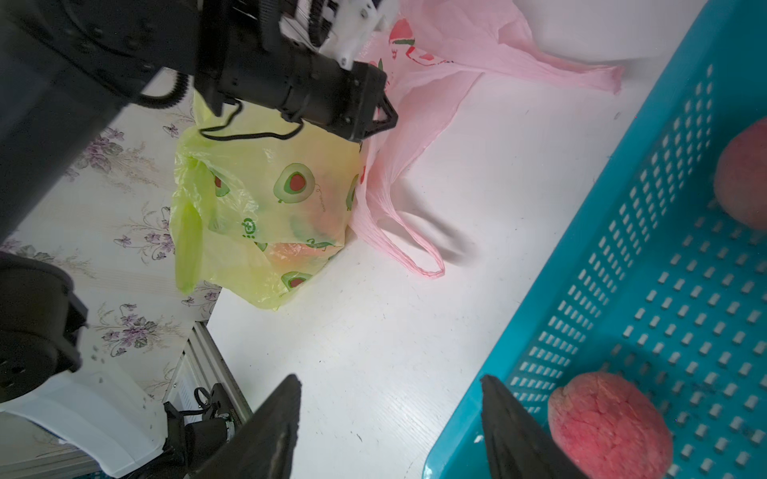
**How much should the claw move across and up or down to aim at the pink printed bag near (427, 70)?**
0.055 m right, then 0.116 m up.

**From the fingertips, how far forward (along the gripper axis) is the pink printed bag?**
Roughly 0.378 m.

